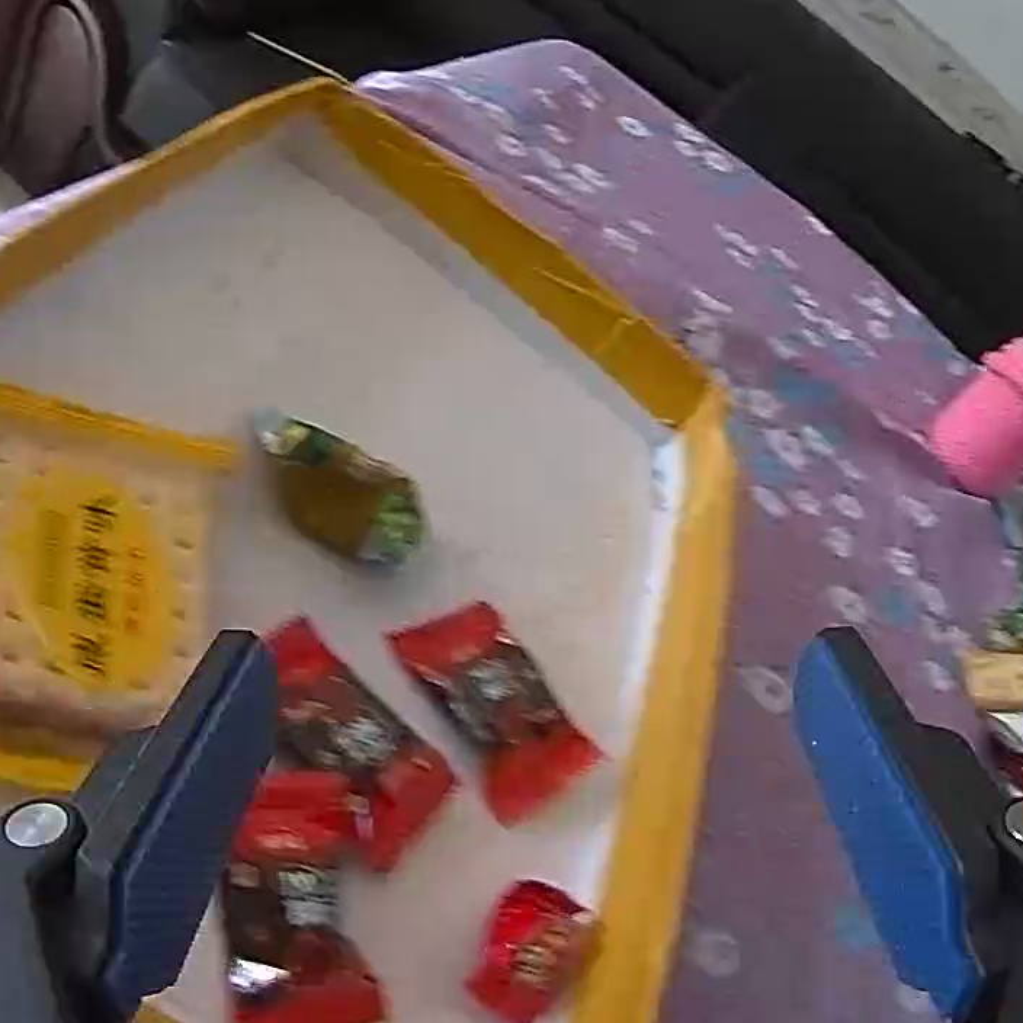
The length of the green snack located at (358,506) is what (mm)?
It's 47 millimetres long.
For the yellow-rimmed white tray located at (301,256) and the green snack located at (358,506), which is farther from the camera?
That's the yellow-rimmed white tray.
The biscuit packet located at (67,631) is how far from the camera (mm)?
Around 168 millimetres.
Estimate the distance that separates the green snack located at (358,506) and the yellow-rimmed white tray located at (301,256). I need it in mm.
About 126 millimetres, straight-line.
